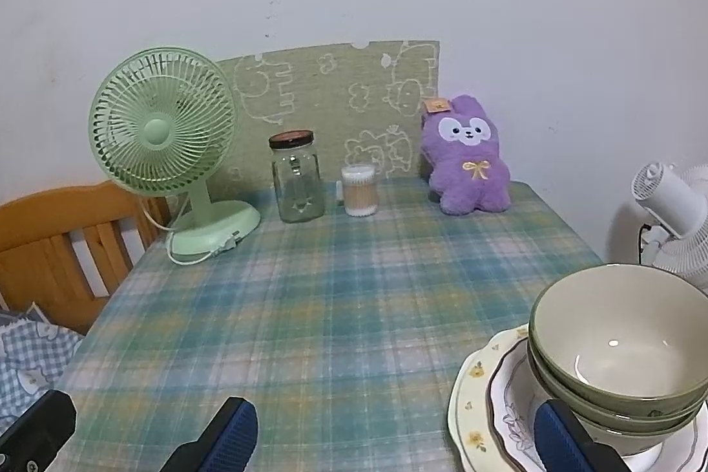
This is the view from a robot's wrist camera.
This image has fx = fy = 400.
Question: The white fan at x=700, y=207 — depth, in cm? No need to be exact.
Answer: About 60 centimeters from the camera.

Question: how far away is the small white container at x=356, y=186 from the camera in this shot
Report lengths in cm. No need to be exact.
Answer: 60 centimeters.

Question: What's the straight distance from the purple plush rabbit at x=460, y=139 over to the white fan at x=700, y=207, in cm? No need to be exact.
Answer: That's roughly 50 centimeters.

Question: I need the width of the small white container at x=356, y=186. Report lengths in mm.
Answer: Best guess: 63 millimeters.

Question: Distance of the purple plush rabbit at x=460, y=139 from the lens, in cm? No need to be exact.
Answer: Depth: 60 centimeters.

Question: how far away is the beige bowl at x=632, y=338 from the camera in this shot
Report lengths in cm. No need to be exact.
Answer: 23 centimeters.

